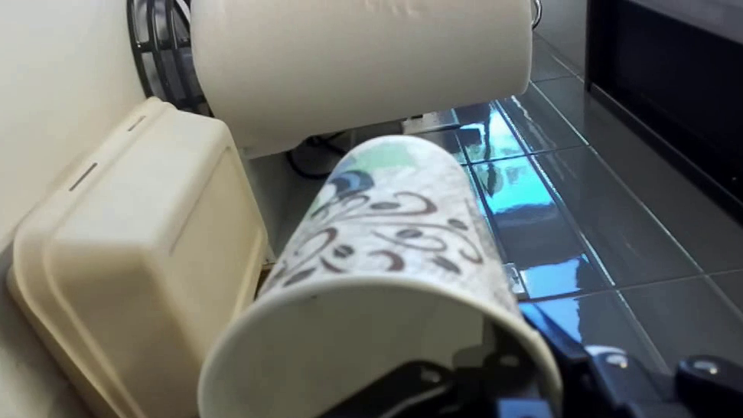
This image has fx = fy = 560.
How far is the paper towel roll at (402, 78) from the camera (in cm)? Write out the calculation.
Physical span ≈ 28.0 cm
Opposite edges: (198, 78), (528, 78)
Apparent span = 528 − 198 = 330 px
Depth = focal length × physical span / apparent span = 560 × 28.0 / 330 = 47.5 cm
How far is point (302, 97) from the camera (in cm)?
48.0
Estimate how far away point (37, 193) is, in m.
0.305
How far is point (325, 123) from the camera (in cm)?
50.5
